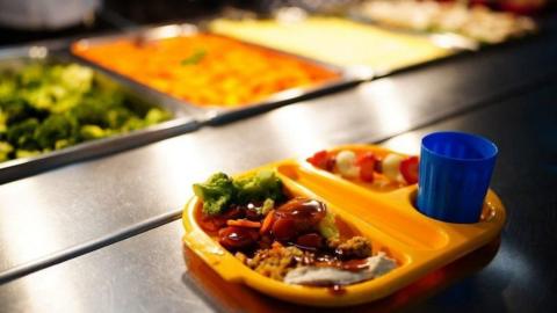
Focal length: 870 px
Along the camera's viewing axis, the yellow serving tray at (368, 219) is 940 mm out.
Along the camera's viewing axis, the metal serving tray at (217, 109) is 1288 mm out.
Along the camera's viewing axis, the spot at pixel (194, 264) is 882 mm out.
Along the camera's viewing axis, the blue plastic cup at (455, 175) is 879 mm out.
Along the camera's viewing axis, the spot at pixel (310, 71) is 1554 mm out.
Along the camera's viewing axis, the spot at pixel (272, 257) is 837 mm out.
